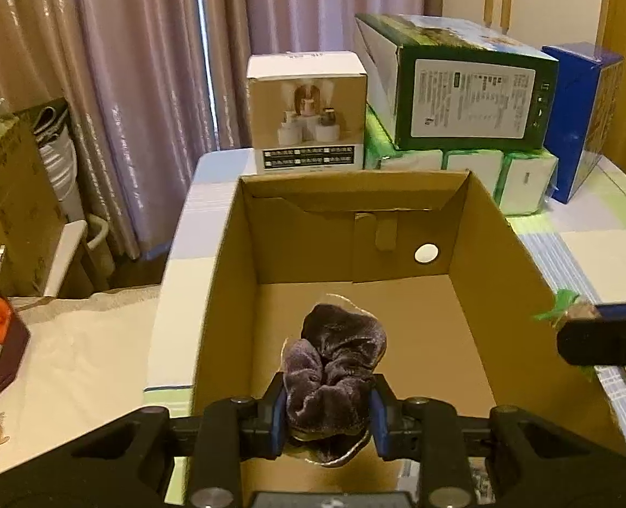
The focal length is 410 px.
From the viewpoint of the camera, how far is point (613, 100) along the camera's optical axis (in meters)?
0.561

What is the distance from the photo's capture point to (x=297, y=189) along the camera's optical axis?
356 mm

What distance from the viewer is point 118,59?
121.2 cm

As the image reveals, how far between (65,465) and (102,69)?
1.516m

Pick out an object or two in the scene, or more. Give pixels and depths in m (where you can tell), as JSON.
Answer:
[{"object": "open cardboard box", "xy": [233, 242]}, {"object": "blue box", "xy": [582, 118], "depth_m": 0.454}, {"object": "dark purple velvet scrunchie", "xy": [336, 367], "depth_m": 0.140}]

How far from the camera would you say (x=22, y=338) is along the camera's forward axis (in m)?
0.709

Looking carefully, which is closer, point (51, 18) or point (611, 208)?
point (611, 208)

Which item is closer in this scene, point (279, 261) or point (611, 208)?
point (279, 261)

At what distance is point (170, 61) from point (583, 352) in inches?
57.95

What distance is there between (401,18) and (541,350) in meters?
0.507

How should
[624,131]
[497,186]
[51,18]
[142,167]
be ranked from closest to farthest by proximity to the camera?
[497,186] → [624,131] → [51,18] → [142,167]

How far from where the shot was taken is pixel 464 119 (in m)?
0.430

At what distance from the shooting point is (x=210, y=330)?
0.750 feet

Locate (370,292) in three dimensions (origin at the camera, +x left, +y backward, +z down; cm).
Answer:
(-5.9, -41.3, 4.0)

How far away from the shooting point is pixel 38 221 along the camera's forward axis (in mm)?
965

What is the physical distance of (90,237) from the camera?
1.419 metres

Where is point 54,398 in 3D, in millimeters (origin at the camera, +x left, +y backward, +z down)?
(486, -613, 257)
